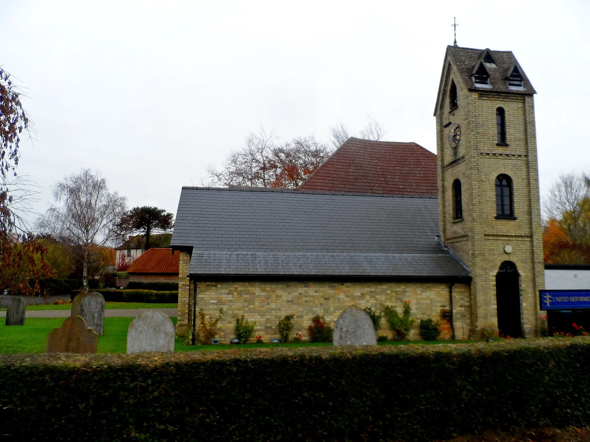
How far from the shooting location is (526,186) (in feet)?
54.6

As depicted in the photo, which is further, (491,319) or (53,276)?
(491,319)

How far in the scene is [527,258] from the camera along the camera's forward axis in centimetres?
1620

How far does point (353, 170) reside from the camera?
28.7m

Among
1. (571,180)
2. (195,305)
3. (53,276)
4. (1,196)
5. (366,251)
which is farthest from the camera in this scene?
(571,180)

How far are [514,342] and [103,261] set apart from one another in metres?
51.7

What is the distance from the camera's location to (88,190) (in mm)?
37188

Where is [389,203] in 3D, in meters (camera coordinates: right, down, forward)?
(4.64, -0.89, 20.94)

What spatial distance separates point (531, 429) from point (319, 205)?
1397cm

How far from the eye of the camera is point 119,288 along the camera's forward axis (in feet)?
135

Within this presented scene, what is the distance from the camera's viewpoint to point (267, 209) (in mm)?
19109

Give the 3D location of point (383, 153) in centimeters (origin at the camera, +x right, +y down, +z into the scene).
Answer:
(638, -486, 3072)

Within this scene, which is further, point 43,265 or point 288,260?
point 288,260

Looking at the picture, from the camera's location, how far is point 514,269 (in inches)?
639

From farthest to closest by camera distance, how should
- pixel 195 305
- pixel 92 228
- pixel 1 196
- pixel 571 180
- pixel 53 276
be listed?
pixel 571 180 > pixel 92 228 > pixel 195 305 > pixel 53 276 > pixel 1 196

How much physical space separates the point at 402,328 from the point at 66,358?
12.2m

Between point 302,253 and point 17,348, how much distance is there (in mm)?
9921

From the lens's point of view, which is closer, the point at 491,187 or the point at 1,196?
the point at 1,196

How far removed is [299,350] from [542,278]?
1324cm

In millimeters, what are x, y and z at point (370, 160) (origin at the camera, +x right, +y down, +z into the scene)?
(5323, -4268, 29906)

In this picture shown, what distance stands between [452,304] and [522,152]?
21.8ft

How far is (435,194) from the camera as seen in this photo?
2830 centimetres

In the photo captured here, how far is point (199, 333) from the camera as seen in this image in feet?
47.4
